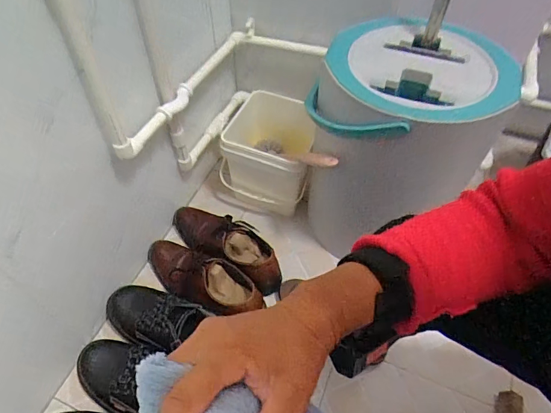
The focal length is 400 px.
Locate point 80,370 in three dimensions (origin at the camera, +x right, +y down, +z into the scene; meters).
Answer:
(-0.339, 0.286, 0.688)

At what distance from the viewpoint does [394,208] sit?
728 millimetres

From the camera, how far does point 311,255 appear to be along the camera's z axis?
0.907 m

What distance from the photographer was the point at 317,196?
838mm

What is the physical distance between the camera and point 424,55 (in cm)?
66.8

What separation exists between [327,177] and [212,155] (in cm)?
38.4

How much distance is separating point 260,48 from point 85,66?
455 mm

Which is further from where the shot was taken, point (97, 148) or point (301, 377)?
point (97, 148)

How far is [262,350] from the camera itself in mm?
236

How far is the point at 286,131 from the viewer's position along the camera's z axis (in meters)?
1.037

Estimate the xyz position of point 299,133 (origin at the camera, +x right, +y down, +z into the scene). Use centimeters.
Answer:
(6.1, -19.0, 105.4)

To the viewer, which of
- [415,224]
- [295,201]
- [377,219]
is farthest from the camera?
[295,201]

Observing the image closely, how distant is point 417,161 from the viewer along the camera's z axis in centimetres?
64.6

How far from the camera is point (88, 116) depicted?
1.982 feet

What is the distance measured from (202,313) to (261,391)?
19.61 inches

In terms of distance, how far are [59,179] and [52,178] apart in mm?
11

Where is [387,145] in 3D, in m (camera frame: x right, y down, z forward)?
(0.164, -0.089, 0.603)

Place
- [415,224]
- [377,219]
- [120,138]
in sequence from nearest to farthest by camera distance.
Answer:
[415,224], [120,138], [377,219]

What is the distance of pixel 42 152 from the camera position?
25.60 inches

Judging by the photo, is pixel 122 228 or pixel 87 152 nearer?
pixel 87 152

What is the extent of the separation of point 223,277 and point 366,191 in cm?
31.6

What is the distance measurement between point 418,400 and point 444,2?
0.655 meters

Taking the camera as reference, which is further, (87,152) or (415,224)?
(87,152)
